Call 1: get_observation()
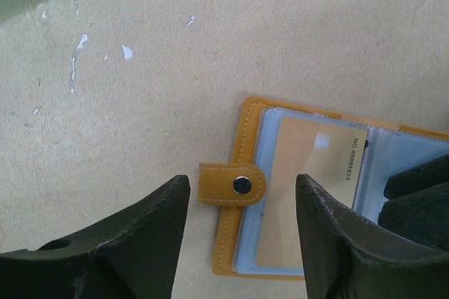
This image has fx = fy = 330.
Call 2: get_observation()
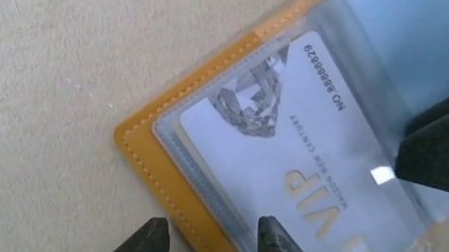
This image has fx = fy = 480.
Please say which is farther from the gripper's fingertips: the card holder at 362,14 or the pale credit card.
the card holder
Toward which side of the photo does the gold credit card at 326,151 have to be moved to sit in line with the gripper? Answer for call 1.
left
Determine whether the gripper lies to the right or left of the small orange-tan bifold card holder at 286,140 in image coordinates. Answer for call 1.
left
